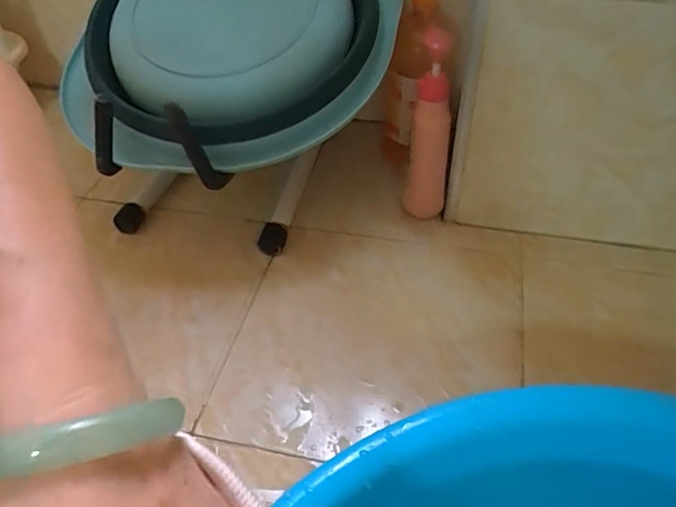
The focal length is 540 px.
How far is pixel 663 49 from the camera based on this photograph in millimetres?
502

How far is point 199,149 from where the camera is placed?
54.9 cm

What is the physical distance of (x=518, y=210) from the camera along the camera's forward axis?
664mm

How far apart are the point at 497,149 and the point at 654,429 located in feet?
1.249

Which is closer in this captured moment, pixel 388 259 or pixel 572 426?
pixel 572 426

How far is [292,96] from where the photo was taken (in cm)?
55.8

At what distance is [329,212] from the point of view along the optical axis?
0.754m

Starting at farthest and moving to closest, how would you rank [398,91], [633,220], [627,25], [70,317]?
[398,91] > [633,220] > [627,25] > [70,317]

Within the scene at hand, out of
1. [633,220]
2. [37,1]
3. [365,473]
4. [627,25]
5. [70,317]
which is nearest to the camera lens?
[70,317]

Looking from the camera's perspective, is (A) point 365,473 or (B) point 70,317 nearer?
(B) point 70,317

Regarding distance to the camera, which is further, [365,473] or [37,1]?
[37,1]

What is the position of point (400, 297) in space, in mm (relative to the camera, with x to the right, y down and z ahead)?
(72, 50, 614)

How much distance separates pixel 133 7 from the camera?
619mm

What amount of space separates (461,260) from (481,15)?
271 millimetres

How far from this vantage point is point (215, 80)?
1.844 ft

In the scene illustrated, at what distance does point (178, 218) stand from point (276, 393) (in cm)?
30.6

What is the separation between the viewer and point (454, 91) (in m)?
0.605

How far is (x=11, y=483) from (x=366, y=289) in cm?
49.3

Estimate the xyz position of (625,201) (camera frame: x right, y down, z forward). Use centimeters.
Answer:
(33.5, -6.0, 62.4)

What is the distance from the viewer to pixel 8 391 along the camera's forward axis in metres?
0.160

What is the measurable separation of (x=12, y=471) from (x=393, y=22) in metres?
0.577

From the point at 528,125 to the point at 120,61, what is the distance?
45.7 cm

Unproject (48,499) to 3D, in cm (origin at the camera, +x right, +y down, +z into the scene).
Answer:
(-7.8, 6.7, 14.5)
